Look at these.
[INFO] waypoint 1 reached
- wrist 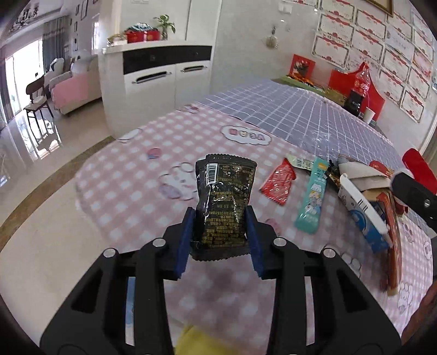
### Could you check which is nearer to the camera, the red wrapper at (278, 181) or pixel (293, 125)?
The red wrapper at (278, 181)

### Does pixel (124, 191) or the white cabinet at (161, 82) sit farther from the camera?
The white cabinet at (161, 82)

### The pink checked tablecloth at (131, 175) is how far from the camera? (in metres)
0.201 meters

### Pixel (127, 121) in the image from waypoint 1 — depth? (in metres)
0.972 meters

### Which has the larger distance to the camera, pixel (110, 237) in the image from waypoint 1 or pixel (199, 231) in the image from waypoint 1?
Pixel (110, 237) in the image from waypoint 1

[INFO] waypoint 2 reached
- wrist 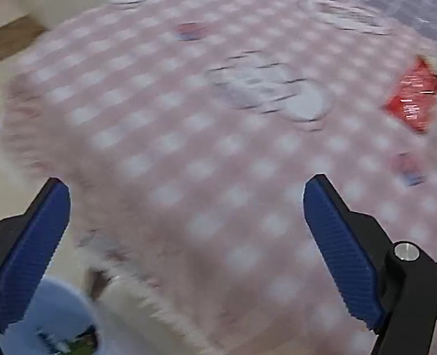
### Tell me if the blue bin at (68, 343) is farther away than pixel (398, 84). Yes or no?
Yes

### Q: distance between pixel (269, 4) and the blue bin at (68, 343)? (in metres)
0.792 meters

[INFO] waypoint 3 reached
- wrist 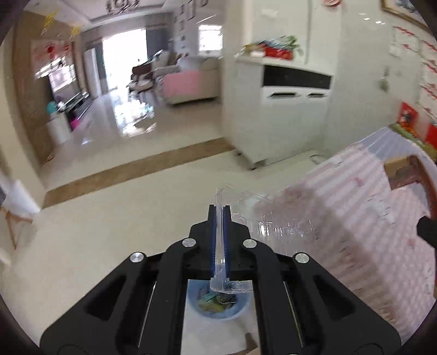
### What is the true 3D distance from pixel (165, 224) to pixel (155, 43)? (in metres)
5.635 meters

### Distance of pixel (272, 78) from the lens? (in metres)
0.923 meters

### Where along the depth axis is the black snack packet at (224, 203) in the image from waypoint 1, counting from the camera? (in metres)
0.121 meters

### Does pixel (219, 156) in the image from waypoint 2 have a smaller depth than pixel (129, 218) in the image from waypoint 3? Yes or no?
Yes

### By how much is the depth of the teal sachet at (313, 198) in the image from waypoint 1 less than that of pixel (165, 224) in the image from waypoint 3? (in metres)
0.770 meters

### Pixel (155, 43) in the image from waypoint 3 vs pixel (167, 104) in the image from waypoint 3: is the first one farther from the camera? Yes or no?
Yes

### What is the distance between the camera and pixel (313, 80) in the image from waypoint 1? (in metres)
1.002 meters

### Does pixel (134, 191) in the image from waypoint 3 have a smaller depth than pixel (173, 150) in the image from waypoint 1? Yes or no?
No

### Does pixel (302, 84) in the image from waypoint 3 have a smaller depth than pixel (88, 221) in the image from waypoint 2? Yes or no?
No

